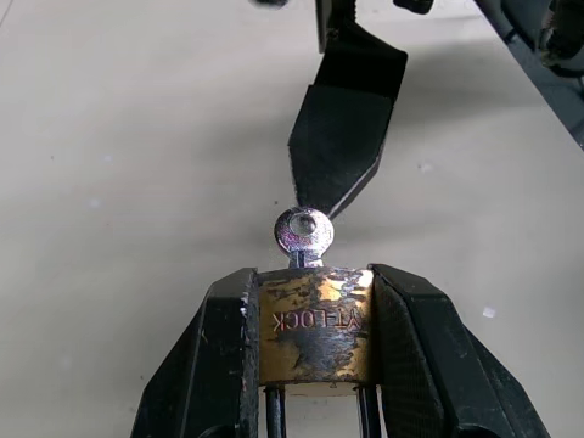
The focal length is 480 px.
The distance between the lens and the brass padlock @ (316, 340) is 3.4 inches.
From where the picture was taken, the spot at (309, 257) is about 4.0 inches away.
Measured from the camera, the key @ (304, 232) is 4.1 inches away.
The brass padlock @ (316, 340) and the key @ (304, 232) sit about 1.1 inches from each other.
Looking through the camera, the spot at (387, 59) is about 6.3 inches away.
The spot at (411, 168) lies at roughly 10.8 inches from the camera.
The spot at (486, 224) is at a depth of 9.9 inches.
